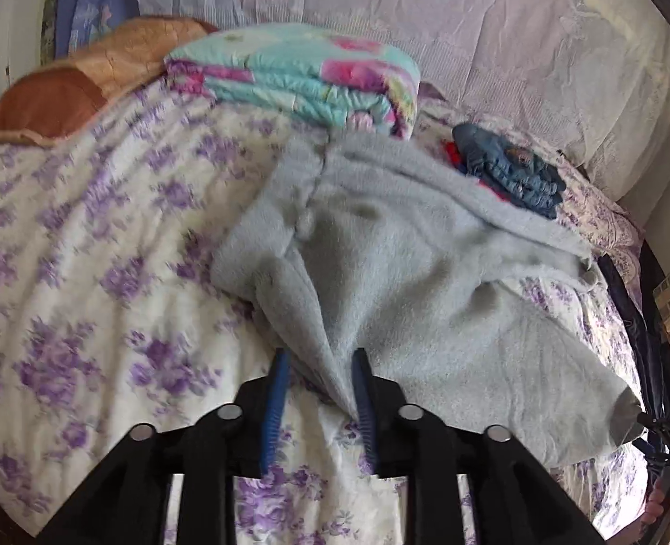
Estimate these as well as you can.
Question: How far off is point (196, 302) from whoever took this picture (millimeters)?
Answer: 194 mm.

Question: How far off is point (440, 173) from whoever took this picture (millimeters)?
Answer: 366 mm.

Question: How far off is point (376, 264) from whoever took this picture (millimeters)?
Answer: 238 mm.

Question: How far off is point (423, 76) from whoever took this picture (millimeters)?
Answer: 656 mm.

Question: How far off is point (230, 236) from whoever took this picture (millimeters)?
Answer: 231 mm.

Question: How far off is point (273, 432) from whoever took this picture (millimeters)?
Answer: 74 mm.

